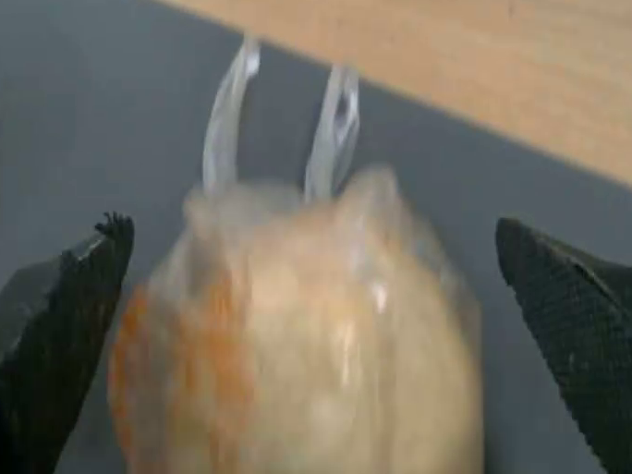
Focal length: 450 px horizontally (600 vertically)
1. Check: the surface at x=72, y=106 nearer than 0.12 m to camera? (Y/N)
N.
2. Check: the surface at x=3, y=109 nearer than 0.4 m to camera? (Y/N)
Y.
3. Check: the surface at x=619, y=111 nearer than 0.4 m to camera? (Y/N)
Y.
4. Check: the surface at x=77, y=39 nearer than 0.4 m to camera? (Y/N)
Y.
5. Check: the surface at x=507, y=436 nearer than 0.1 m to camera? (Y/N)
N.
